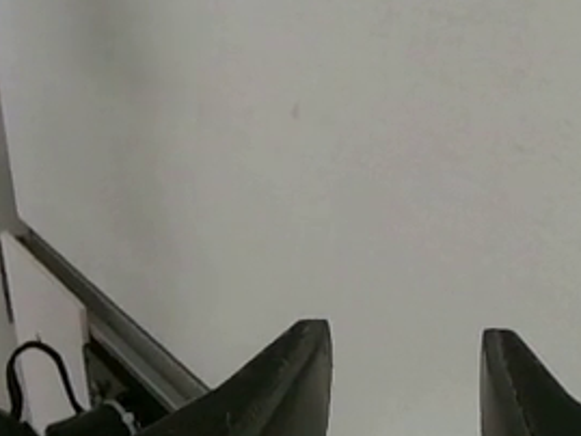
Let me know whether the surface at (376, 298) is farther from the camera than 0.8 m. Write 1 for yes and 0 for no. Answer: 0
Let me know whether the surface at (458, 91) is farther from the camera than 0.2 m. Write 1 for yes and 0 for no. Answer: 1
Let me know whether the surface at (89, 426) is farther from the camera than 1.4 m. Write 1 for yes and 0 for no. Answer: 0
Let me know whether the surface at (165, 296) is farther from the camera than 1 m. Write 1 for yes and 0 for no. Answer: 0
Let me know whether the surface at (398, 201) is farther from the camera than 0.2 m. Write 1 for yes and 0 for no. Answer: 1
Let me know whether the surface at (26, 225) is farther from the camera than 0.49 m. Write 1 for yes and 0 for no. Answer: 1
